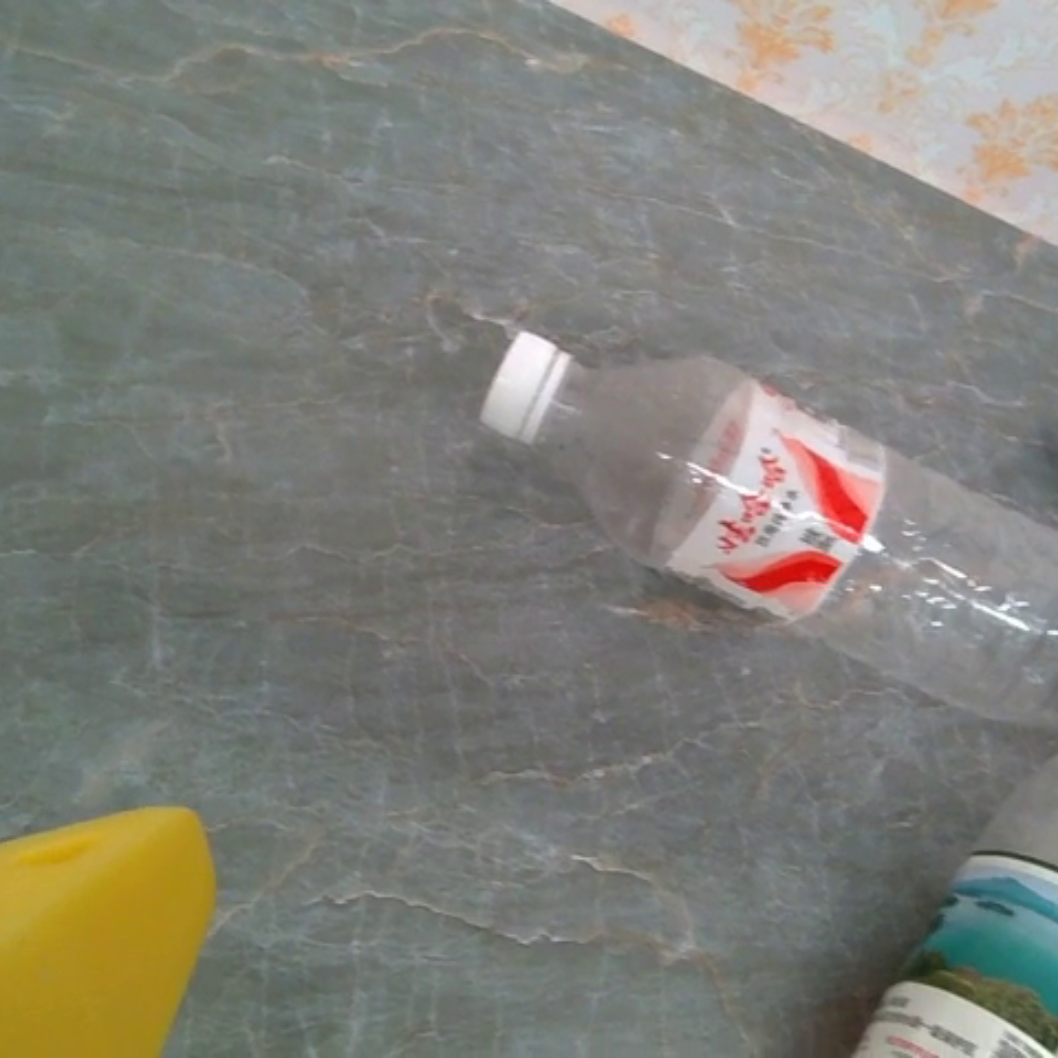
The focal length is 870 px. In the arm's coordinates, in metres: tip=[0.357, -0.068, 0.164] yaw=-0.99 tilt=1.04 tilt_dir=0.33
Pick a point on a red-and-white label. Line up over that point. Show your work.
Red-and-white label: at (779, 534)
Where the gripper would land: (411, 959)
Gap right in the image ≈ 0.084 m
Gap up in the image ≈ 0.111 m
Image right, in the arm's axes = (cos(yaw), sin(yaw)) = (cos(-0.99), sin(-0.99)) = (0.549, -0.836)
Image up, in the arm's axes = (-sin(yaw), cos(yaw)) = (0.836, 0.549)
Move = gap right × image right + gap up × image up = 0.084 × (0.549, -0.836) + 0.111 × (0.836, 0.549) = (0.139, -0.009) m
New position = tip + move = (0.357, -0.068) + (0.139, -0.009) = (0.496, -0.077) m
Distance to move = √(0.139² + (-0.009)²) = 0.139 m
Lined up before moving (within 0.02 m)? 0.139 ≥ 0.02, so no
